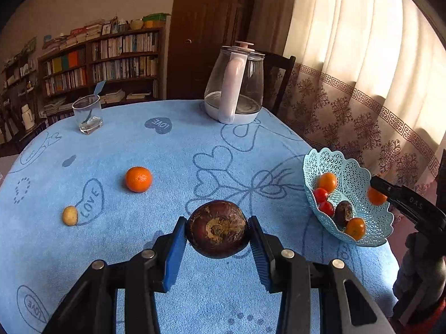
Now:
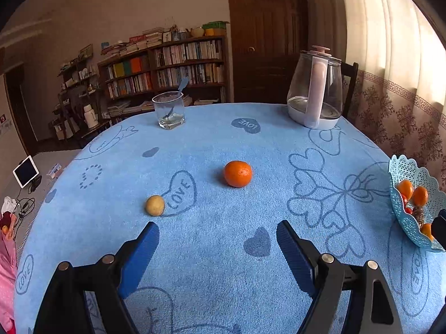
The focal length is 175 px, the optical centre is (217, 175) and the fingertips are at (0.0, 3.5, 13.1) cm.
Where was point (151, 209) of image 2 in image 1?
[66, 220]
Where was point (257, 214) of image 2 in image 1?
[155, 218]
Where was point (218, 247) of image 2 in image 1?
[122, 252]
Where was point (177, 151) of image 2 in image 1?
[90, 158]
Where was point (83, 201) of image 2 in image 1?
[17, 216]
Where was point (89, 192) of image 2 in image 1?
[21, 206]
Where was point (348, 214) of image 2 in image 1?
[253, 212]
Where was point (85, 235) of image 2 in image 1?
[23, 249]
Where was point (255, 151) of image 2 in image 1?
[160, 153]
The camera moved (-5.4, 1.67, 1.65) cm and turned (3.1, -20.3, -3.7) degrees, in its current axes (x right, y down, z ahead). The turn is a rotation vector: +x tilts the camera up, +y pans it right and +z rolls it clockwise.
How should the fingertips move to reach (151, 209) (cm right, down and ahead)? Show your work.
Same point in image 1: (66, 220)
Lens distortion: too large to triangulate
Depth ≈ 19.8 cm
Right of the camera ≈ -8.1 cm
Down from the camera ≈ 4.1 cm
From the fingertips = (right, down, depth) − fingertips = (-8.1, 4.1, 19.8) − (0.0, 3.5, 13.1) = (-8.1, 0.6, 6.7) cm
Between the fingers? no
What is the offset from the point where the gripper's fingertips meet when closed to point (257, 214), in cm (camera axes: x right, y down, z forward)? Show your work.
Same point in image 1: (155, 218)
Lens distortion: too large to triangulate
Depth ≈ 20.5 cm
Right of the camera ≈ 4.8 cm
Down from the camera ≈ 4.7 cm
From the fingertips = (right, down, depth) − fingertips = (4.8, 4.7, 20.5) − (0.0, 3.5, 13.1) = (4.8, 1.2, 7.4) cm
Between the fingers? no
